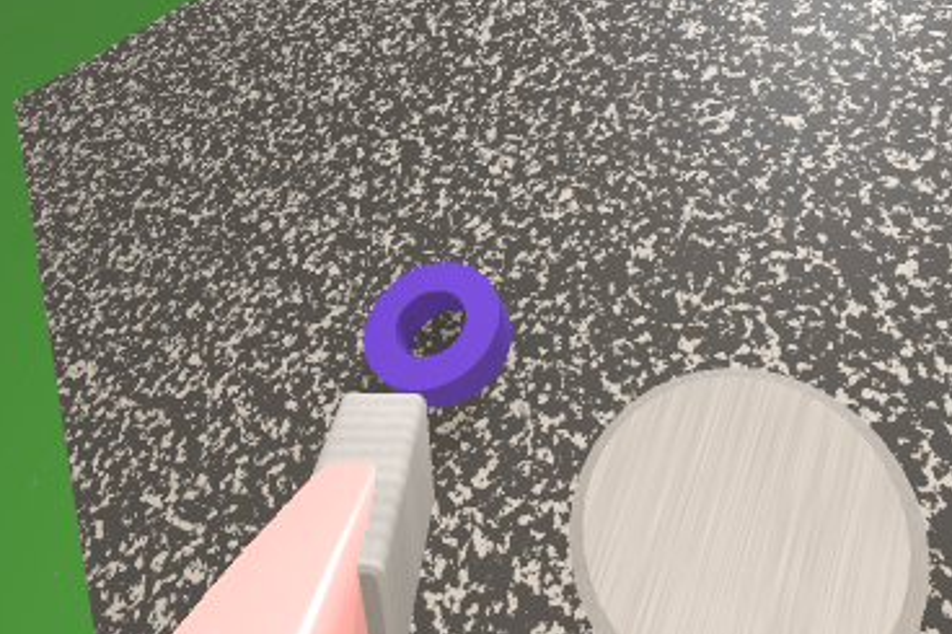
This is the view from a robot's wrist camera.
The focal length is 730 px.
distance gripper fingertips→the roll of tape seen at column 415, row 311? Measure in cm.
around 25.5 cm
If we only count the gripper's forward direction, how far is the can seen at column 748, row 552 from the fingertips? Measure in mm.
around 37 mm
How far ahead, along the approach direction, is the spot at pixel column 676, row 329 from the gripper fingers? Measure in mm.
around 187 mm
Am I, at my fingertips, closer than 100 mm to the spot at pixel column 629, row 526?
yes
